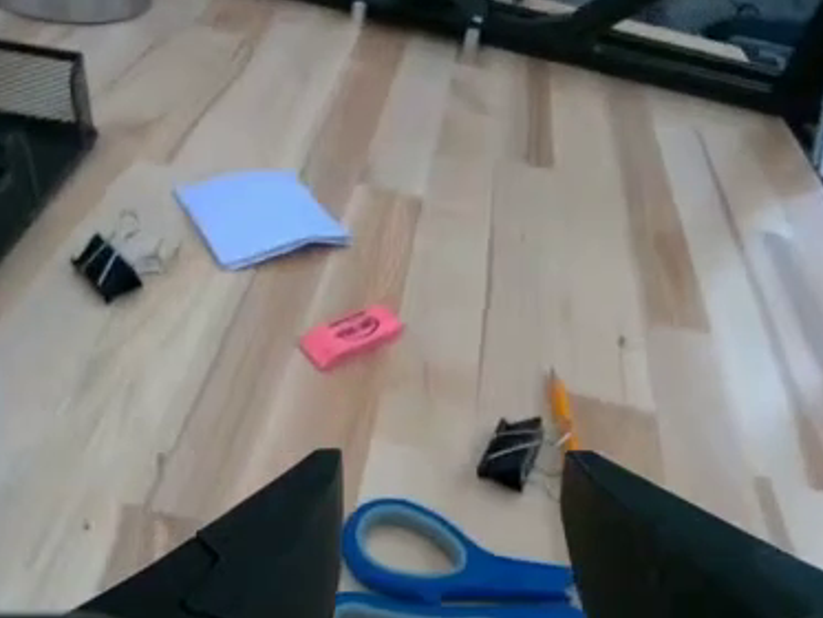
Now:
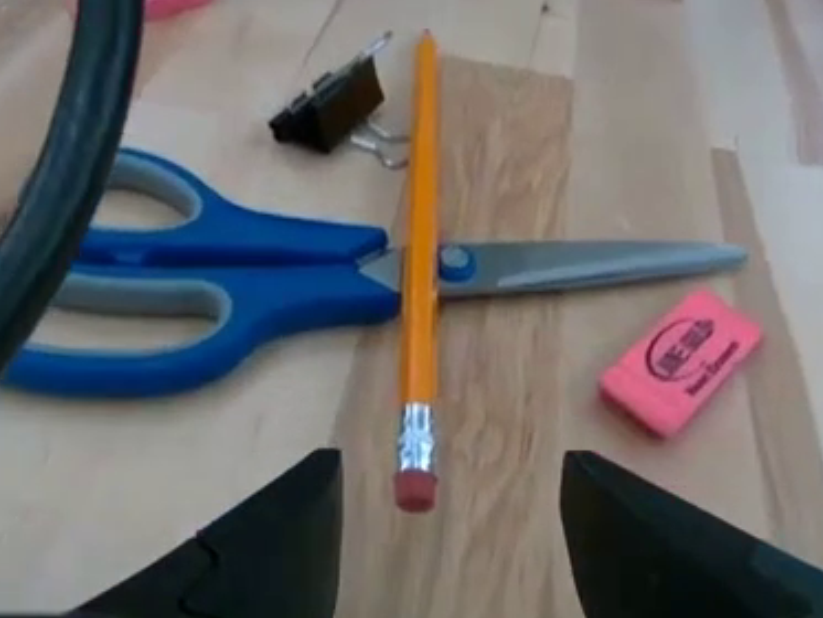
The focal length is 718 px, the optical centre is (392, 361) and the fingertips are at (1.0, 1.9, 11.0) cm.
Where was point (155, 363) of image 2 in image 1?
out of view
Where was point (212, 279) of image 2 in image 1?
[492, 617]
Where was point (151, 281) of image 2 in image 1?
out of view
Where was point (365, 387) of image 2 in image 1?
out of view
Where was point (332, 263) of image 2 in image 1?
[555, 600]
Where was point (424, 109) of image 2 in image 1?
[566, 446]
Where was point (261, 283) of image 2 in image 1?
[516, 616]
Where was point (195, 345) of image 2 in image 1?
out of view
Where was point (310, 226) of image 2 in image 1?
[533, 567]
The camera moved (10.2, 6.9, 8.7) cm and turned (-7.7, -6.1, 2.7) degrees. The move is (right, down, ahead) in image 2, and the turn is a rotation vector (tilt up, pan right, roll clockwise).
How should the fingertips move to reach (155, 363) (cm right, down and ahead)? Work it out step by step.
Match in image 1: out of view, so can't triangulate
Depth by eye ≈ 14.5 cm
Right of the camera = (x − centre x) × depth ÷ focal length = (155 − 392) × 14.5 ÷ 718 = -4.8 cm
Down from the camera = (y − centre y) × depth ÷ focal length = (363 − 361) × 14.5 ÷ 718 = 0.0 cm
From the fingertips = (right, down, depth) − fingertips = (-4.8, 0.0, 14.5) − (1.0, 1.9, 11.0) = (-5.8, -1.9, 3.5) cm
Between the fingers? no
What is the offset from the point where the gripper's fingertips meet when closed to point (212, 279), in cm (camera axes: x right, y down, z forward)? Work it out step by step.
Match in image 1: (492, 617)
Lens distortion: small
Corrected for the turn = (492, 617) rotated by (7.7, 6.1, -2.7) degrees = (576, 510)
Disparity in x = 576 − 212 = 364 px
Pixels from centre = 576 − 392 = 184 px
Depth = (focal length × move right − pixels from centre × move ahead) ÷ disparity = (718 × 10.2 − 184 × 8.7) ÷ 364 = (7323.6 − 1600.8) ÷ 364 = 5722.8 ÷ 364 = 15.7 cm
Right of the camera = (x − centre x) × depth ÷ focal length = (212 − 392) × 15.7 ÷ 718 = -3.9 cm
Down from the camera = (y − centre y) × depth ÷ focal length = (279 − 361) × 15.7 ÷ 718 = -1.8 cm
From the fingertips = (right, down, depth) − fingertips = (-3.9, -1.8, 15.7) − (1.0, 1.9, 11.0) = (-4.9, -3.7, 4.7) cm
Between the fingers? no
